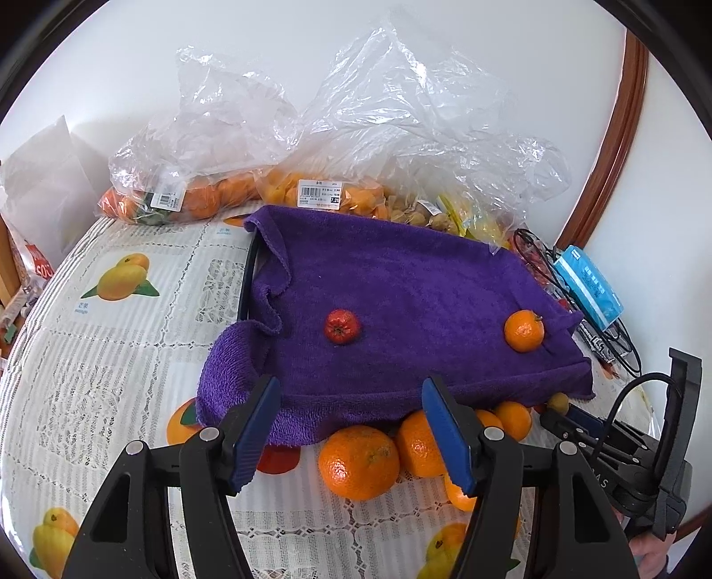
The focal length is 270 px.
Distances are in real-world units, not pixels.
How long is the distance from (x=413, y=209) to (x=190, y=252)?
0.931 ft

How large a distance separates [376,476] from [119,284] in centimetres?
25.5

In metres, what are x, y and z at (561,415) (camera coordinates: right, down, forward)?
(0.180, 0.091, 0.170)

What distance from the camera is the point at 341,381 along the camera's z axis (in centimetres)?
17.7

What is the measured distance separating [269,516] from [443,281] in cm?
27.8

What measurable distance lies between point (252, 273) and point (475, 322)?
21.5 centimetres

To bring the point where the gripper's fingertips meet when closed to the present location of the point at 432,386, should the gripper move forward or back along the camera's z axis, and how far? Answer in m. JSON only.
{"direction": "back", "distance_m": 0.030}

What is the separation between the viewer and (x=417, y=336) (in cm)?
22.5

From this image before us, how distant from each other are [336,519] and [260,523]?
0.042m

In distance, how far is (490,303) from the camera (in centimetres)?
29.2

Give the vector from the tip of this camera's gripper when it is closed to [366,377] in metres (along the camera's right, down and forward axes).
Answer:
(0.011, 0.012, 0.055)

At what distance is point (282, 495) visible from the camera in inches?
4.75

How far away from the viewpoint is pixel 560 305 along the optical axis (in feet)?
0.870

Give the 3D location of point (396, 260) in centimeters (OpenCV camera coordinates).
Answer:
(5.0, -5.5, 30.2)

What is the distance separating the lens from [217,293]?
20.7 cm

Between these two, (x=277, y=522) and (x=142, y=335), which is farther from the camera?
(x=142, y=335)

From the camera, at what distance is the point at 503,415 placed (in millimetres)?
163

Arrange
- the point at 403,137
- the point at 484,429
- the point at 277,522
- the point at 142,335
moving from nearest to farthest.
the point at 484,429, the point at 277,522, the point at 142,335, the point at 403,137

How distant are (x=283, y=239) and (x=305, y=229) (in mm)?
30

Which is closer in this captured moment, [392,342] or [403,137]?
[392,342]

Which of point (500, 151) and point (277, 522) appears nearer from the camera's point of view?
point (277, 522)

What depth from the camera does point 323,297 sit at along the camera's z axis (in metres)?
0.230

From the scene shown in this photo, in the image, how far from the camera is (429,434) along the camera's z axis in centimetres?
12.9

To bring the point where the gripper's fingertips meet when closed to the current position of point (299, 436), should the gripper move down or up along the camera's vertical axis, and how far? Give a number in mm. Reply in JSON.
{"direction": "down", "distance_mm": 32}

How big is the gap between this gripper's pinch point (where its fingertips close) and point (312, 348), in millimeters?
66

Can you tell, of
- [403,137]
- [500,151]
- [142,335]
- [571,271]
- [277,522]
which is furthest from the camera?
[571,271]

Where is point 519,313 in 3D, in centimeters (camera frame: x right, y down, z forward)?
(16.9, 0.4, 23.8)
